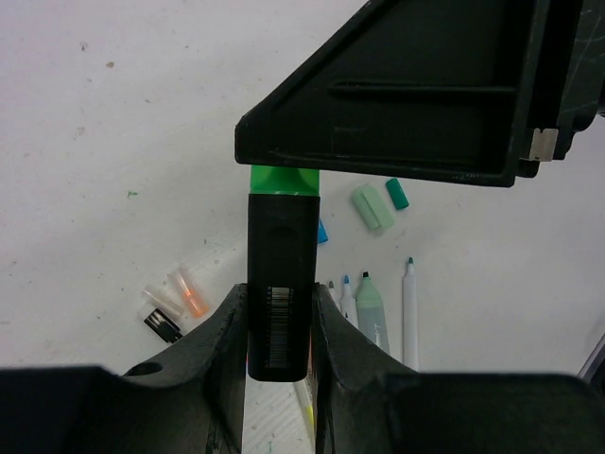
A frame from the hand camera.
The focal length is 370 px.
Comparing point (163, 354) and point (259, 203), the more distant object is point (259, 203).
Comparing point (507, 228) and point (282, 351), the more distant object is point (507, 228).
Point (203, 55) and point (259, 203) sit about 28.3 cm from each other.
The straight-line distance between point (171, 60) and point (282, 351) is 31.1 cm.
